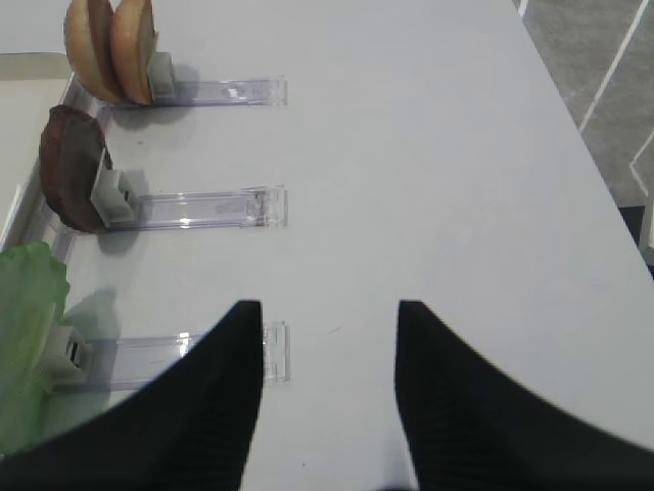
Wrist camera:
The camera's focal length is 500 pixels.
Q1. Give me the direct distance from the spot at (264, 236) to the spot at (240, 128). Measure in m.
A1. 0.129

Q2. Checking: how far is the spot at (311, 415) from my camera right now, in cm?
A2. 30.7

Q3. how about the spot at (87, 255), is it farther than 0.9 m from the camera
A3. nope

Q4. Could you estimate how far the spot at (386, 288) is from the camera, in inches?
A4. 14.3

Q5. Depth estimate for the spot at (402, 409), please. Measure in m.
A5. 0.113

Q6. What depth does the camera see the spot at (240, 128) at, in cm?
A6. 46.5

